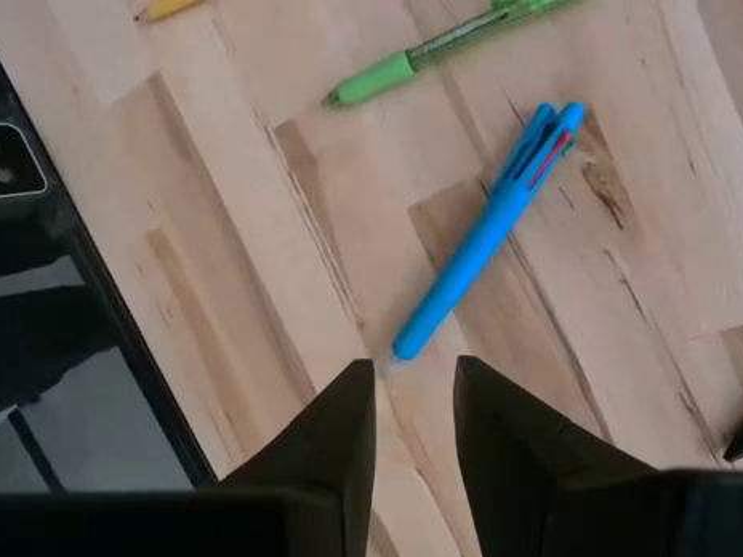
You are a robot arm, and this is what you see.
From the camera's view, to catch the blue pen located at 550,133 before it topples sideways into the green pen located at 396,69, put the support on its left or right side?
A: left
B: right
A: left
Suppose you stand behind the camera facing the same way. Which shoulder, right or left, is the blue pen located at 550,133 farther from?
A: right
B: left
B: left
